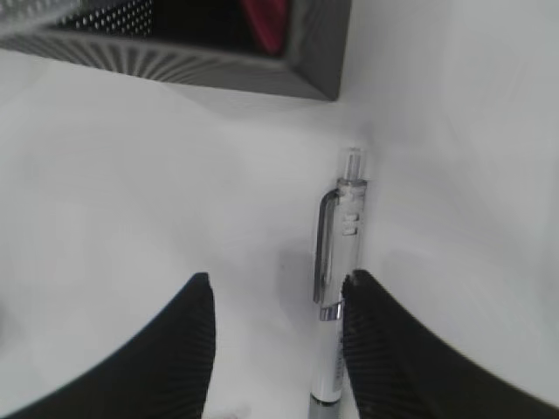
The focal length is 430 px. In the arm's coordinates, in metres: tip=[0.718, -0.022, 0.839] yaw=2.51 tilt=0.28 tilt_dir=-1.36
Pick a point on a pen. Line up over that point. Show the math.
Pen: pixel (341, 217)
Going straight down, the gripper lands at: (298, 233)
Offset right in the image: about 0.016 m
Offset up in the image: about 0.008 m
Image right, in the arm's axes = (cos(yaw), sin(yaw)) = (cos(2.51), sin(2.51)) = (-0.807, 0.590)
Image up, in the arm's axes = (-sin(yaw), cos(yaw)) = (-0.590, -0.807)
Move = offset right * image right + offset up * image up = 0.016 * (-0.807, 0.590) + 0.008 * (-0.590, -0.807) = (-0.018, 0.003) m
New position = tip + move = (0.718, -0.022) + (-0.018, 0.003) = (0.700, -0.019) m
Distance to move = sqrt((-0.018)^2 + 0.003^2) = 0.018 m
Lined up before moving (within 0.02 m)? 0.018 < 0.02, so yes
